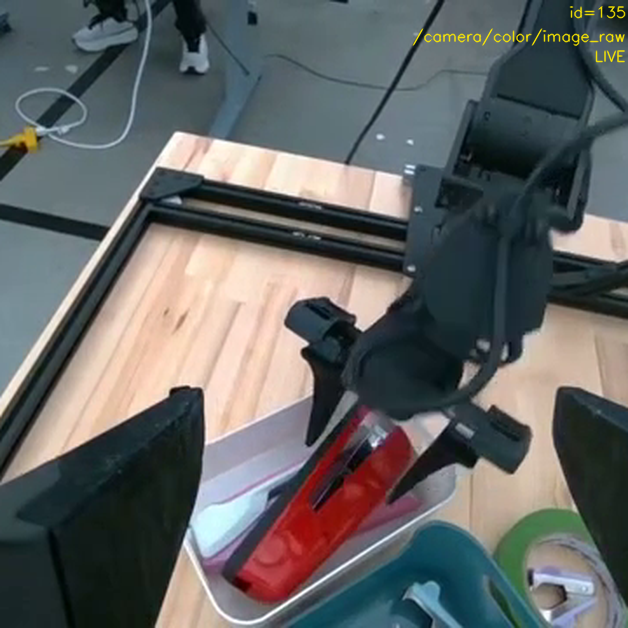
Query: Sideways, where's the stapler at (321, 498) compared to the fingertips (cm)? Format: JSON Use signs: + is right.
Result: {"right_cm": -2.0}
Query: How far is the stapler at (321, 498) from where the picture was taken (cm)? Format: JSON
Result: {"result_cm": 40.4}
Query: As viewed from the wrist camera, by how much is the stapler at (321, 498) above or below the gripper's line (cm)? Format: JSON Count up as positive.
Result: {"up_cm": -20.3}
